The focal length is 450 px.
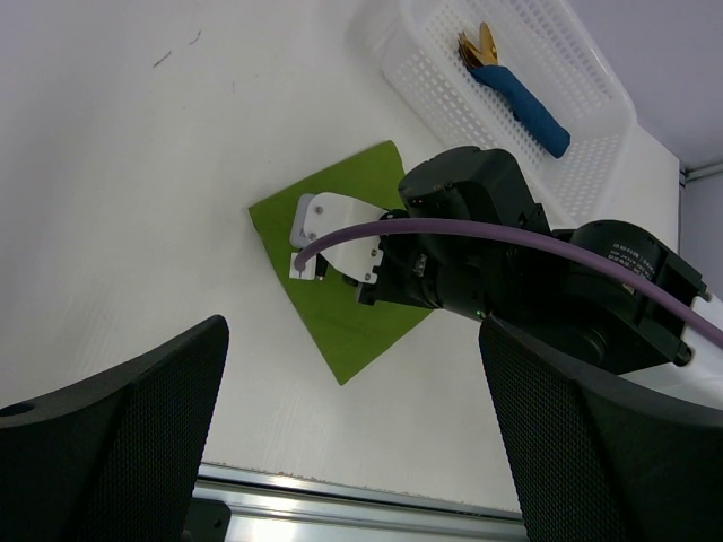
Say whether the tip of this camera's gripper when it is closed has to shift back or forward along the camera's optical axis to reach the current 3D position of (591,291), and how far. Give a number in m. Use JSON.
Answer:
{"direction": "forward", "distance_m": 0.074}

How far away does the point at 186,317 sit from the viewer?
376mm

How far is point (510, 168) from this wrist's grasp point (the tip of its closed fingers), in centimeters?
15.0

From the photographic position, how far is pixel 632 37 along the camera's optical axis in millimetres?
690

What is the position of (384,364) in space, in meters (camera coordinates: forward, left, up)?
(0.468, -0.023, -0.096)

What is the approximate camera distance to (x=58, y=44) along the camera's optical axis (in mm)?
355

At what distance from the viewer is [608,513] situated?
76 mm

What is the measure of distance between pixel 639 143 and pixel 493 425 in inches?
24.83

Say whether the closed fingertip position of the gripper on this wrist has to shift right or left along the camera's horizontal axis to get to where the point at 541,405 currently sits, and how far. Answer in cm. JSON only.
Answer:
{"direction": "right", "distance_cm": 4.5}

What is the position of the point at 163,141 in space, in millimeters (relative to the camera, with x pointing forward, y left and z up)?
(386, 175, 115)

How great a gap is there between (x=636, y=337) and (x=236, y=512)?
33.7cm

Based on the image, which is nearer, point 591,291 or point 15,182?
point 591,291

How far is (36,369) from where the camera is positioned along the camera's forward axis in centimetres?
31.9

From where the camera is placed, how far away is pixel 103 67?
37.0 centimetres

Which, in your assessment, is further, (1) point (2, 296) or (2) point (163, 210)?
(2) point (163, 210)

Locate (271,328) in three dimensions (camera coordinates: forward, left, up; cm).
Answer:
(41.2, 8.5, -5.1)

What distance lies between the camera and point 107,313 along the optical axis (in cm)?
34.7

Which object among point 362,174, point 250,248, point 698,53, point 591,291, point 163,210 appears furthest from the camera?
point 698,53

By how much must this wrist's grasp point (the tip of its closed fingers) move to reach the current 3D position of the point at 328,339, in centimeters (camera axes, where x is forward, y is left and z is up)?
(28.9, 3.1, -4.7)

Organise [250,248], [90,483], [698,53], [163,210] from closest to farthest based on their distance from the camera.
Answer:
1. [90,483]
2. [163,210]
3. [250,248]
4. [698,53]

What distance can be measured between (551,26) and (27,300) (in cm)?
67.3

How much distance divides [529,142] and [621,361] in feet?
1.580

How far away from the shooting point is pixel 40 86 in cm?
34.5

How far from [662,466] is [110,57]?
456mm

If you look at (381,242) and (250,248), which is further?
(250,248)

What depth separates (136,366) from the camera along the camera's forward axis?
10.1 cm

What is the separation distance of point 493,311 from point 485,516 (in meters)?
0.354
